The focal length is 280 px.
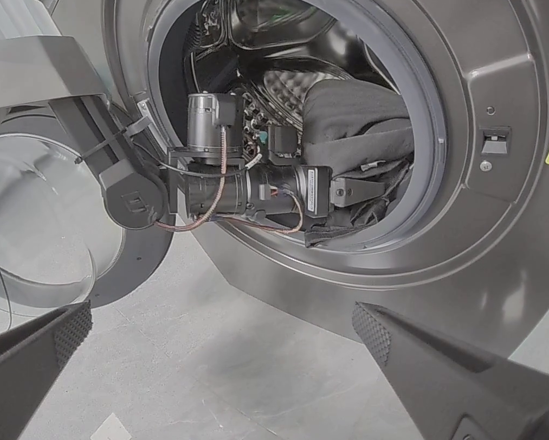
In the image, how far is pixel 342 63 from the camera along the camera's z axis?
42.9 centimetres

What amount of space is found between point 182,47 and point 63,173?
9.71 inches

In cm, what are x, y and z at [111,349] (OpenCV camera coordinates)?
(-44.1, 39.1, 70.0)

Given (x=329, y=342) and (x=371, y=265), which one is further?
(x=329, y=342)

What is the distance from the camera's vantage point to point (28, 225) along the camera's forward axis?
1.138 ft

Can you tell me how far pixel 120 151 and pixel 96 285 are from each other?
1.156ft

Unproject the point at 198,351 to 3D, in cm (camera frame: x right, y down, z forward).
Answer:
(-16.8, 32.1, 64.1)

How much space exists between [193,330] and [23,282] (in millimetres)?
416

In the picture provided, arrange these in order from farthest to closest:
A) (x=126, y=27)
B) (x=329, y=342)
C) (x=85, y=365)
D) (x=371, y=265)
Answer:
(x=85, y=365)
(x=329, y=342)
(x=371, y=265)
(x=126, y=27)

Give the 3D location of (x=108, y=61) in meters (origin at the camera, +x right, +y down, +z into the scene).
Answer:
(-0.208, -0.199, 0.278)

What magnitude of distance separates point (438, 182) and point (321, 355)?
0.465m

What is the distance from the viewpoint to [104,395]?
0.593 meters

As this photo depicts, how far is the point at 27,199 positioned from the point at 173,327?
0.509 metres

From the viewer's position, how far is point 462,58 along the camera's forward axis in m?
0.136

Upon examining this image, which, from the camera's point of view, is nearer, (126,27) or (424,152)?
(424,152)

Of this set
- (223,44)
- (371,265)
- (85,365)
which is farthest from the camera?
(85,365)

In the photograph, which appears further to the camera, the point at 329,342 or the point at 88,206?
the point at 329,342

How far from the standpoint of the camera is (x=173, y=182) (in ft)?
0.799

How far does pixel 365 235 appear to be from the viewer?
306 mm

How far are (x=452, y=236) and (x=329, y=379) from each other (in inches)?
15.93

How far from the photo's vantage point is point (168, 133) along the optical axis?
0.346 metres

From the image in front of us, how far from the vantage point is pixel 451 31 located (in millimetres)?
127

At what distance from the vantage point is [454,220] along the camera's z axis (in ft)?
0.741
